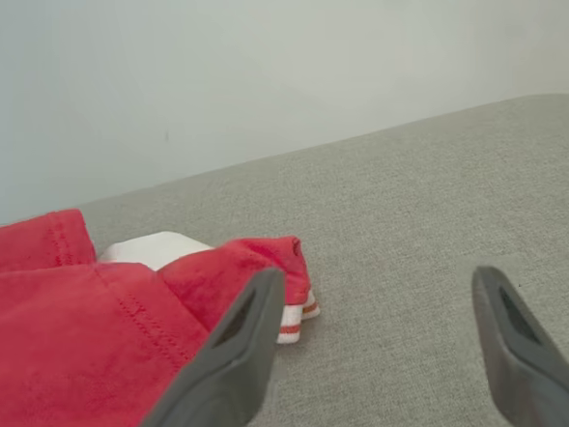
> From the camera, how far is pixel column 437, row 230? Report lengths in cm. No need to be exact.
about 26 cm
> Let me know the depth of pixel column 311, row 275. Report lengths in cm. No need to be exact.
about 26 cm
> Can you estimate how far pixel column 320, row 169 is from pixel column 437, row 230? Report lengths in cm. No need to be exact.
about 14 cm
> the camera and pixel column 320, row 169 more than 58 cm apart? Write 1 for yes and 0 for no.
0
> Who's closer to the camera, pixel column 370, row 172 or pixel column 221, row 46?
pixel column 370, row 172
